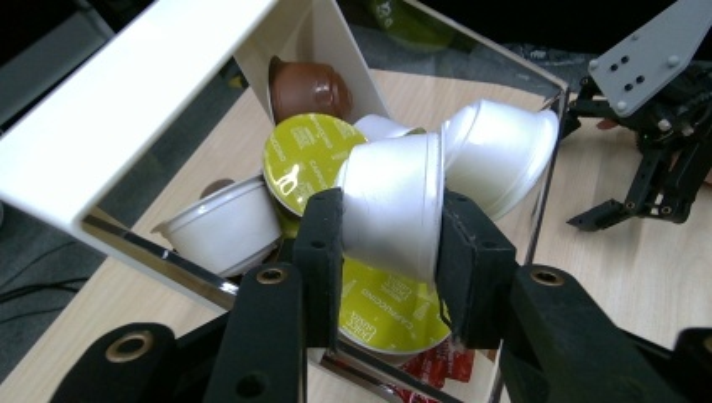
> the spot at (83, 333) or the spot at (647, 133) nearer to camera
spot at (647, 133)
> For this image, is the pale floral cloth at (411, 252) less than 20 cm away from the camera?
No pale floral cloth visible
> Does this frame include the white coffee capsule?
Yes
